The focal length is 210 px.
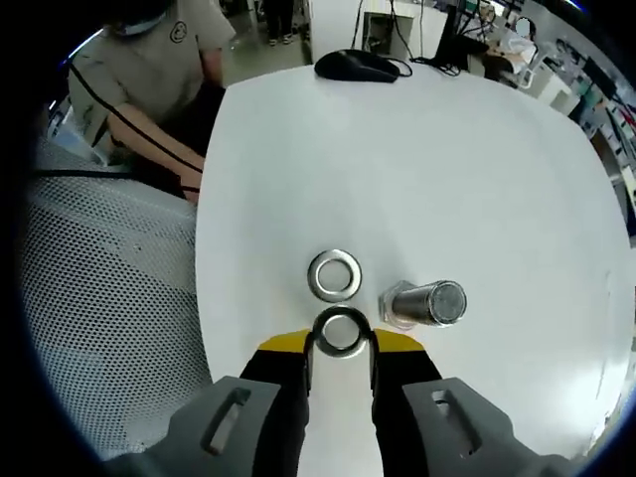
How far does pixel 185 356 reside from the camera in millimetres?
134

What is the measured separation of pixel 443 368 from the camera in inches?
4.61

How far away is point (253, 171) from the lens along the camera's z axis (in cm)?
17.5

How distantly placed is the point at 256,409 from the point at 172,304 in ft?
0.515

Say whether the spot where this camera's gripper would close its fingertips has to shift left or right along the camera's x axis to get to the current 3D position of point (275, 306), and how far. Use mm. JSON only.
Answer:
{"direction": "left", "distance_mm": 51}

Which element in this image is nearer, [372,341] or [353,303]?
[372,341]

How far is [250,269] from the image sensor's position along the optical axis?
0.480 ft

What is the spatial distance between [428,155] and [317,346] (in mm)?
187

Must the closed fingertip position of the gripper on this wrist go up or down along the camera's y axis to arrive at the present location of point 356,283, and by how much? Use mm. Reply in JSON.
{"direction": "up", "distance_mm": 25}

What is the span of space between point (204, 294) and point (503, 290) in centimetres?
24.9

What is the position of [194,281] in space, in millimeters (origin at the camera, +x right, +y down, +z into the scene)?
(-133, 42, 166)

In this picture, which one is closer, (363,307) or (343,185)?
(363,307)

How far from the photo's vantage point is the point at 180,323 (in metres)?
0.142

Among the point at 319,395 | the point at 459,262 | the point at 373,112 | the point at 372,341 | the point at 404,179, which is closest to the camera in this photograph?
the point at 372,341

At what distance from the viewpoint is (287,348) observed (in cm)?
8.3

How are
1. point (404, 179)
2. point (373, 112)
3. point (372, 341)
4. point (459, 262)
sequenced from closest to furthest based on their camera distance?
1. point (372, 341)
2. point (459, 262)
3. point (404, 179)
4. point (373, 112)

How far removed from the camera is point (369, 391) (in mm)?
116

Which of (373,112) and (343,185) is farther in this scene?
(373,112)

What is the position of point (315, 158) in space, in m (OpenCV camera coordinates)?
(-0.016, -0.070, 0.175)

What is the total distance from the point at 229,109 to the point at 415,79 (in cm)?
26.6

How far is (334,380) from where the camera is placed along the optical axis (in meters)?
0.120

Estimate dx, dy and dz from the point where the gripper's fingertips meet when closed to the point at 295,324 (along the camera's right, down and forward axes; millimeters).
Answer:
(-37, 4, 6)

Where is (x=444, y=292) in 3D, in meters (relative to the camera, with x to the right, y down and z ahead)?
(0.044, 0.021, 0.072)

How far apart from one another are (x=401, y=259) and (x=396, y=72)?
247mm

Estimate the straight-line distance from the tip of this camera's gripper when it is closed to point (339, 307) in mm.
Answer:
13

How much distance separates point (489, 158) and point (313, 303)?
23.5 cm

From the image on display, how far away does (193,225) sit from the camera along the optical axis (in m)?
0.168
